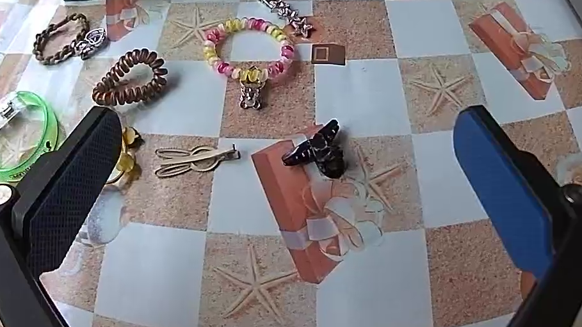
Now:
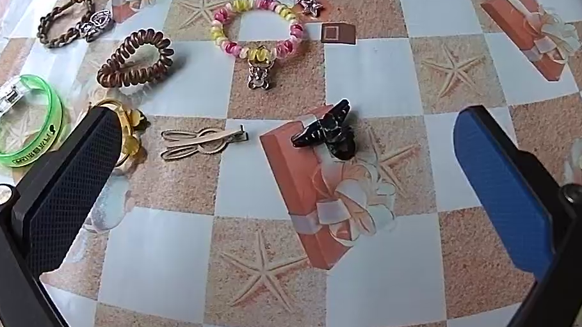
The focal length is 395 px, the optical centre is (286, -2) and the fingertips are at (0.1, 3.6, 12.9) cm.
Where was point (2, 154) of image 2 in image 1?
out of view
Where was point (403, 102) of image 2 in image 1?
[391, 121]
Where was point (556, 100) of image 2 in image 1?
[542, 119]
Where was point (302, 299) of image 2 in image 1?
[293, 311]
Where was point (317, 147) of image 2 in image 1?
[307, 166]
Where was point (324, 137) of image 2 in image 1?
[314, 156]
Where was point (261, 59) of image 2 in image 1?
[253, 79]
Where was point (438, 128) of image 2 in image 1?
[425, 146]
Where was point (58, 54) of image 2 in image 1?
[53, 70]
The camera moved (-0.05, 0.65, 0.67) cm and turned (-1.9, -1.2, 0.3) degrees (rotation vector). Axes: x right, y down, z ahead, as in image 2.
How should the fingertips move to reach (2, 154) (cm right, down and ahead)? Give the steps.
Same point in image 1: out of view, so can't triangulate
Estimated depth ≈ 20.9 cm
Right of the camera ≈ -20.1 cm
Down from the camera ≈ 11.0 cm
From the fingertips = (right, down, depth) − fingertips = (-20.1, 11.0, 20.9) − (0.1, 3.6, 12.9) = (-20.2, 7.4, 8.0) cm
Would closing now pinch that exact spot? no
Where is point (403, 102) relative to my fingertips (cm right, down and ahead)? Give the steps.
Same point in image 1: (391, 121)
Lens distortion: small
With the camera's turn undone = (391, 121) rotated by (1.9, 1.2, -0.3) degrees = (399, 107)
Disparity in y = 107 − 102 = 5 px, too small to triangulate
Estimated depth ≈ 24.5 cm
Right of the camera ≈ 7.7 cm
Down from the camera ≈ 6.8 cm
From the fingertips = (right, down, depth) − fingertips = (7.7, 6.8, 24.5) − (0.1, 3.6, 12.9) = (7.6, 3.2, 11.6) cm
Would closing now pinch that exact spot? no
